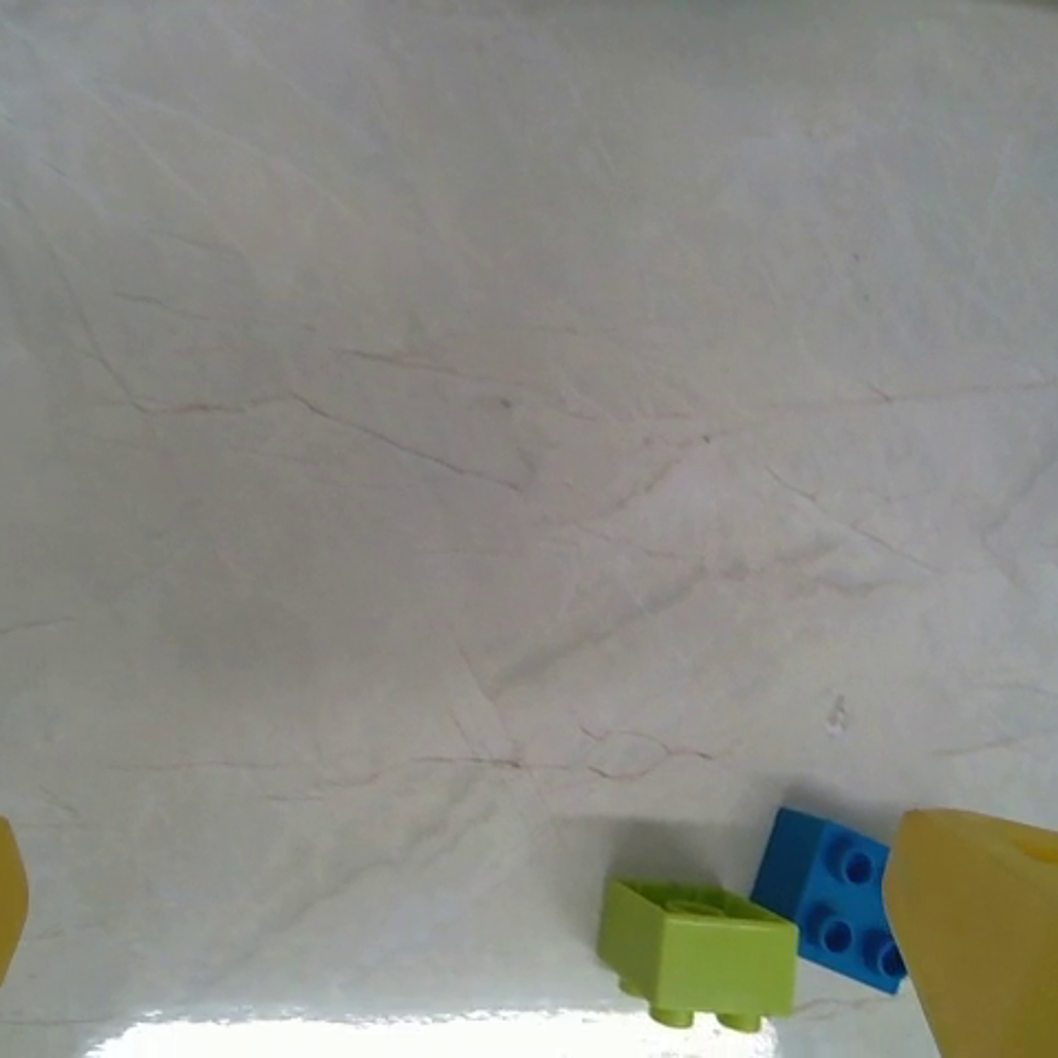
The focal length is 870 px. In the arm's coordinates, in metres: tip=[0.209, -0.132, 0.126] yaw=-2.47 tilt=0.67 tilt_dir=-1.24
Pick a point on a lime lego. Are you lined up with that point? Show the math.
Lime lego: pixel (699, 955)
Where the gripper would land if lowered vertically: (327, 768)
Error right in the picture ≈ 0.074 m
Error up in the picture ≈ -0.037 m
Picture right, in the arm's axes = (cos(yaw), sin(yaw)) = (cos(-2.47), sin(-2.47)) = (-0.783, -0.622)
Picture up, in the arm's axes = (-sin(yaw), cos(yaw)) = (0.622, -0.783)
Move = error right * picture right + error up * picture up = 0.074 * (-0.783, -0.622) + (-0.037) * (0.622, -0.783) = (-0.081, -0.017) m
Goal = tip + move = (0.209, -0.132) + (-0.081, -0.017) = (0.128, -0.149) m
Length of the move = sqrt((-0.081)^2 + (-0.017)^2) = 0.083 m
Lined up (within 0.02 m)? 0.083 >= 0.02, so no
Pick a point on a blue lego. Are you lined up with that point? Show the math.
Blue lego: pixel (832, 895)
Where the gripper would land if lowered vertically: (327, 768)
Error right in the picture ≈ 0.116 m
Error up in the picture ≈ -0.031 m
Picture right, in the arm's axes = (cos(yaw), sin(yaw)) = (cos(-2.47), sin(-2.47)) = (-0.783, -0.622)
Picture up, in the arm's axes = (-sin(yaw), cos(yaw)) = (0.622, -0.783)
Move = error right * picture right + error up * picture up = 0.116 * (-0.783, -0.622) + (-0.031) * (0.622, -0.783) = (-0.110, -0.048) m
Goal = tip + move = (0.209, -0.132) + (-0.110, -0.048) = (0.099, -0.180) m
Length of the move = sqrt((-0.110)^2 + (-0.048)^2) = 0.120 m
Lined up (within 0.02 m)? 0.120 >= 0.02, so no
